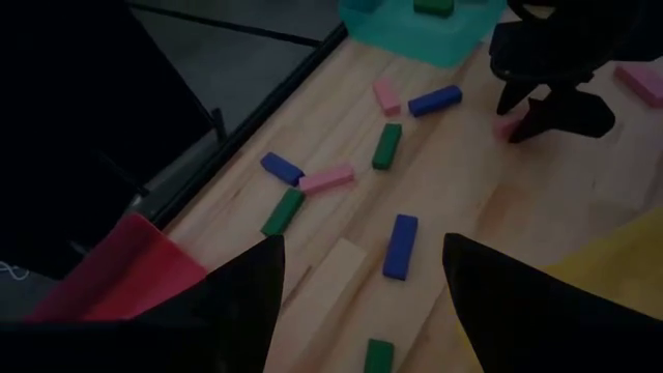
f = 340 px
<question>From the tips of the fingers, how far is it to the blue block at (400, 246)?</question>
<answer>11.4 in</answer>
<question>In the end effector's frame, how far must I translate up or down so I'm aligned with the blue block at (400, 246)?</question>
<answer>down by 5.4 in</answer>
